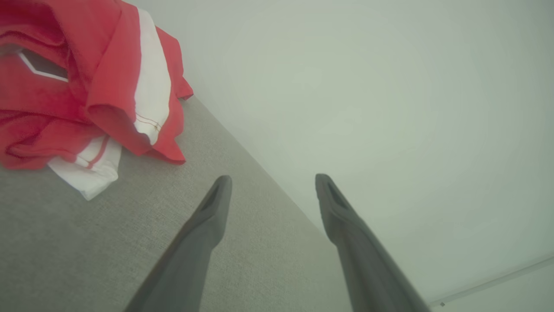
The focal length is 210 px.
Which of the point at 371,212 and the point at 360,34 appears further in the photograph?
the point at 371,212

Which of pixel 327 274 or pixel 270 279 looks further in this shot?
pixel 327 274

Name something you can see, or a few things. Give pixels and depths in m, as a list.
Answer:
- garment (86, 86): 0.157 m

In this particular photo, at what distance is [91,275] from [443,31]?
847mm

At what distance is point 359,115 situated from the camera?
0.670 m

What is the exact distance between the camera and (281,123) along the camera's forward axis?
2.227ft

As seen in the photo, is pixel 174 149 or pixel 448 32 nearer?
pixel 174 149

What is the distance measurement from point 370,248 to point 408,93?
2.384ft

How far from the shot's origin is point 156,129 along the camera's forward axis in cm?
20.0

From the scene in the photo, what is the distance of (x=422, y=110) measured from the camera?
662mm

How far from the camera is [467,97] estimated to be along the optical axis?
0.639 metres

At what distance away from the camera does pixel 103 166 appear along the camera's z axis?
7.09 inches

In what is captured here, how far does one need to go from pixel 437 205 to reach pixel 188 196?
0.967 m

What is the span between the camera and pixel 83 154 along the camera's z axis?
6.54 inches

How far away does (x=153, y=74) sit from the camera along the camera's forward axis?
0.213 meters

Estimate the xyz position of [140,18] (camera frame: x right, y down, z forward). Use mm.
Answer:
(-164, -177, 242)

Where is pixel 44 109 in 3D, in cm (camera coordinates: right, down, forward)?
(-17.5, -4.4, 14.8)

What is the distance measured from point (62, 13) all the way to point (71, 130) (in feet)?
0.280
